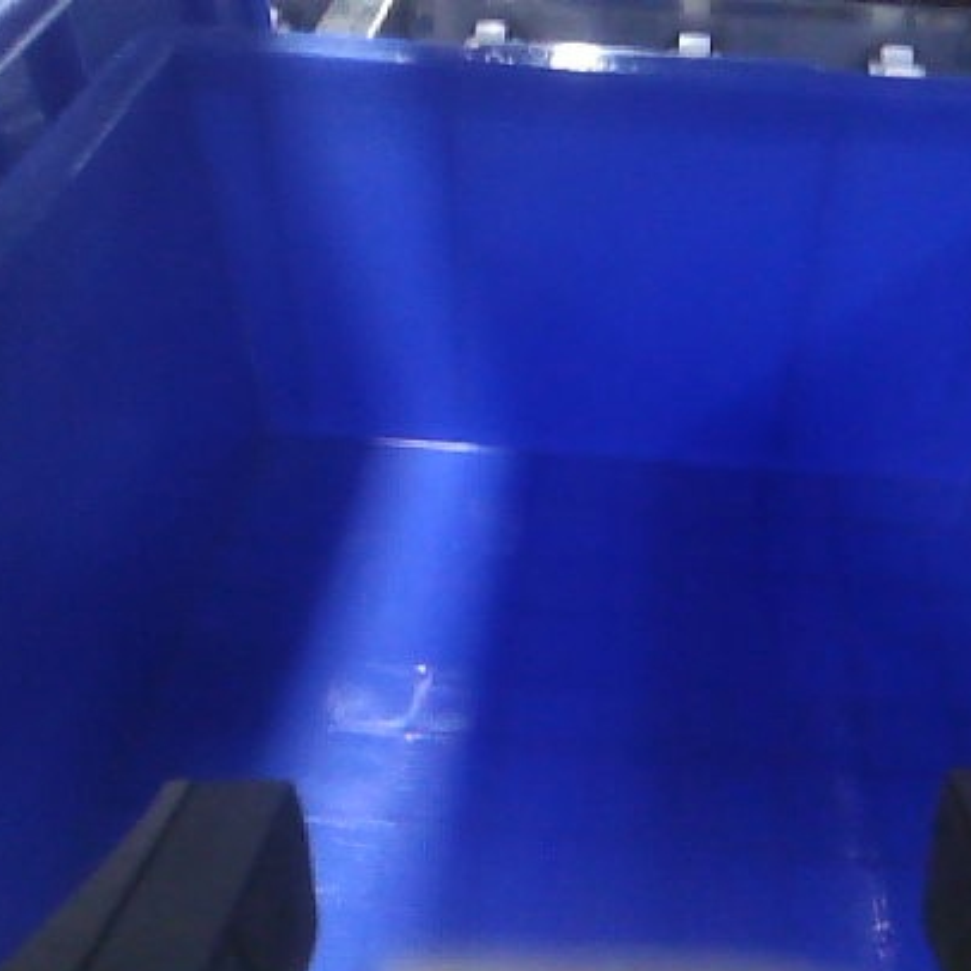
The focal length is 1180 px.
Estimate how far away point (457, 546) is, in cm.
46.2
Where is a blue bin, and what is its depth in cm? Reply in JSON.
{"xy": [582, 460], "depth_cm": 50.2}
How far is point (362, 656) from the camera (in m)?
0.419
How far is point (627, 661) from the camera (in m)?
0.424
